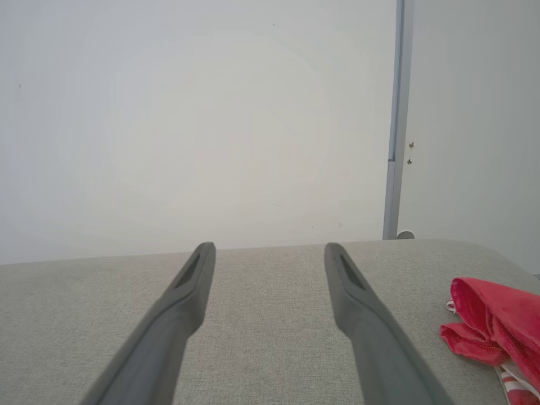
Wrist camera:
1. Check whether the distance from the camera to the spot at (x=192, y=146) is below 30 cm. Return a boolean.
false
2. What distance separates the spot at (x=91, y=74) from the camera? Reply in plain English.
From the lens, the spot at (x=91, y=74) is about 53.3 cm away.
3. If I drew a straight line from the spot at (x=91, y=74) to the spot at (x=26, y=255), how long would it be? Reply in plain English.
The segment joining the spot at (x=91, y=74) and the spot at (x=26, y=255) has a length of 49.1 cm.
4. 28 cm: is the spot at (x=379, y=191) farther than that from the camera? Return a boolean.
true
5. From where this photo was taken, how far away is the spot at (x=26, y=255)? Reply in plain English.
In this image, the depth of the spot at (x=26, y=255) is roughly 67.7 cm.
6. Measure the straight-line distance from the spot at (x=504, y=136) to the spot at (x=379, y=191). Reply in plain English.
The estimated distance from the spot at (x=379, y=191) to the spot at (x=504, y=136) is 28.6 cm.
